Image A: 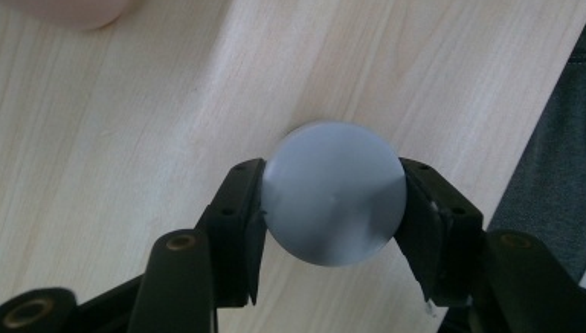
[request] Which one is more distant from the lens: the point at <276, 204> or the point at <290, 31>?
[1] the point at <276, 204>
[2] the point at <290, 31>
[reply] 2
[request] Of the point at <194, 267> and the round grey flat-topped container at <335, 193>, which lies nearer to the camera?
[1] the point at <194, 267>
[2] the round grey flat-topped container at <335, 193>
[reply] 1
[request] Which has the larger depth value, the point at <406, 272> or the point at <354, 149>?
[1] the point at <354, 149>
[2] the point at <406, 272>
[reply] 2
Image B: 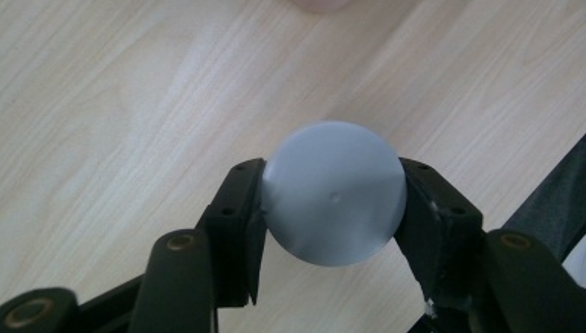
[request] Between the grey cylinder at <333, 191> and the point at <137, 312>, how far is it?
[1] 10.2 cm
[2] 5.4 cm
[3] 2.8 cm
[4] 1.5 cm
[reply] 2
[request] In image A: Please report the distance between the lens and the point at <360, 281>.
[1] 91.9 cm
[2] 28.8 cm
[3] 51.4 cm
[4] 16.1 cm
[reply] 4
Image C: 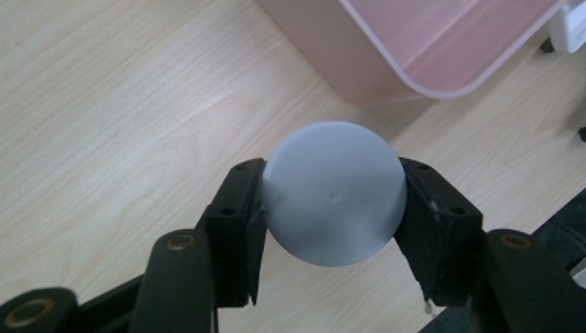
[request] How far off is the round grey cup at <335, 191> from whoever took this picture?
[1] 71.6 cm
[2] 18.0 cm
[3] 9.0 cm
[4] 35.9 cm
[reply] 3
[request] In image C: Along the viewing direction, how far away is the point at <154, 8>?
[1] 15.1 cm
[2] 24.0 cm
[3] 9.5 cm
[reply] 2
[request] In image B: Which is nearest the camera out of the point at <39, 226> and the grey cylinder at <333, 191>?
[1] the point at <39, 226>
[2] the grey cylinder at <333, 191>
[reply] 2
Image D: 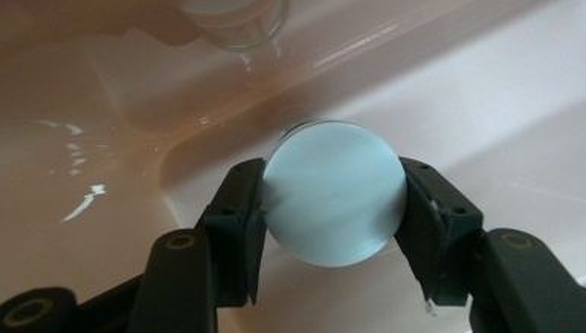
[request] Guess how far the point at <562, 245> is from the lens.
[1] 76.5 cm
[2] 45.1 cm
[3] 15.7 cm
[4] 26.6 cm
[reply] 3
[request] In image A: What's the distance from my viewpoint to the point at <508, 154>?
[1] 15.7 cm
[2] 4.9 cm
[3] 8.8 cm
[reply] 1
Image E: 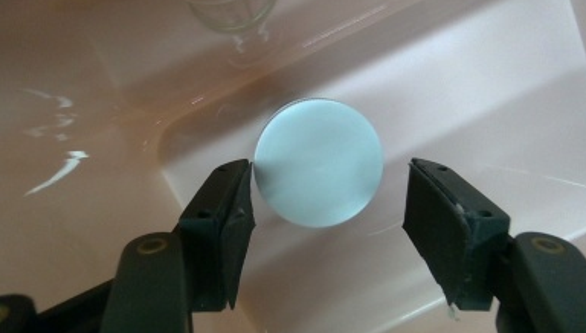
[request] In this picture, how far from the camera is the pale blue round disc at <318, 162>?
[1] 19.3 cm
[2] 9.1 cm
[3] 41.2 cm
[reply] 2
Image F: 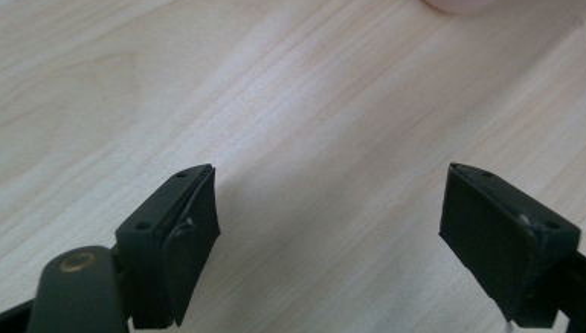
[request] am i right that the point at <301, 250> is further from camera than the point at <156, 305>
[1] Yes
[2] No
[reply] 1
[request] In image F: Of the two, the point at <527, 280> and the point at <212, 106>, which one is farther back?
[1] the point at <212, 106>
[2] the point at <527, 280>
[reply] 1
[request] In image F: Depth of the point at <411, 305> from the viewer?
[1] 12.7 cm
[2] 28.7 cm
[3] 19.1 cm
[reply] 1
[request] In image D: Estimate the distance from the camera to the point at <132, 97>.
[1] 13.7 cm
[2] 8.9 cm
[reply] 1
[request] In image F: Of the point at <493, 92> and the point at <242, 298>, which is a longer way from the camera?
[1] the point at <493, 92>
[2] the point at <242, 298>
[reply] 1
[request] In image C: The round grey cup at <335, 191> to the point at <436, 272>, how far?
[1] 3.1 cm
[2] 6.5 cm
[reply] 1
